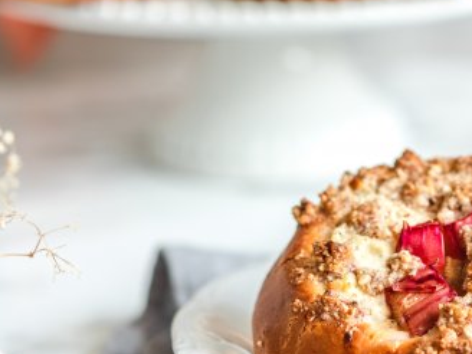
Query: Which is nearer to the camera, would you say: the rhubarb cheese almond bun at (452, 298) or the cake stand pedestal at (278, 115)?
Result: The rhubarb cheese almond bun
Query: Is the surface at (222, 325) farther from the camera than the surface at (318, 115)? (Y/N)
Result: N
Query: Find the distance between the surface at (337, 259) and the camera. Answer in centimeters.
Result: Roughly 61.7 cm
